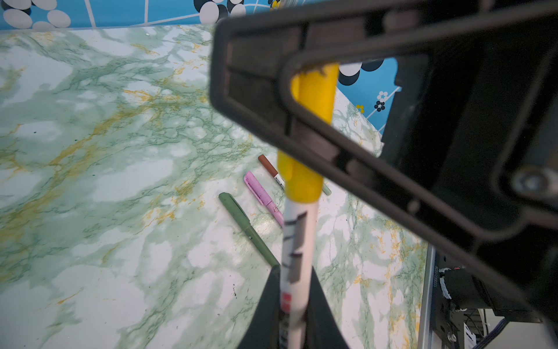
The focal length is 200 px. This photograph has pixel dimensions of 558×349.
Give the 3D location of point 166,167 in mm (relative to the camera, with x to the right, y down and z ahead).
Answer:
(-169, 7, 263)

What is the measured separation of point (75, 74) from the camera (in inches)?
10.41

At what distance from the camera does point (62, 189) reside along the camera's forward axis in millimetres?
205

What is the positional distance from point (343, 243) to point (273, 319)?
0.306 m

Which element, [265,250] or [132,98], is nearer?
[265,250]

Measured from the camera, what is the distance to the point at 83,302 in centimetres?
17.6

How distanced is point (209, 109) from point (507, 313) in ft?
1.871

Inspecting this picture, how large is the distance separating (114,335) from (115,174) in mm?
151

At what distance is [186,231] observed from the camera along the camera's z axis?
0.239m

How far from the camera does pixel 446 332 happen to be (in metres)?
0.338

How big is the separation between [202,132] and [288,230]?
29.6 cm

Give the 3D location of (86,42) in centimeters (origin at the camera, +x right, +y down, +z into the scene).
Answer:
(-30.9, -16.6, 29.3)

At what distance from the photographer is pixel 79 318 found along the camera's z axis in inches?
6.75

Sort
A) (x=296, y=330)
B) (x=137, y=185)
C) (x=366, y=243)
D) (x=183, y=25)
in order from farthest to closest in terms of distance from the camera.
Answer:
(x=183, y=25)
(x=366, y=243)
(x=137, y=185)
(x=296, y=330)

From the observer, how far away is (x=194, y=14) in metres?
0.451

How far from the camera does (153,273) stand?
0.207 m

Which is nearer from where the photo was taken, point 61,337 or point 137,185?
point 61,337

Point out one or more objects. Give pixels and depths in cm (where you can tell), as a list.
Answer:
- white printed plastic pen [297,251]: 6.2 cm
- stubby yellow plastic cap [305,185]
- pale green pen [326,190]
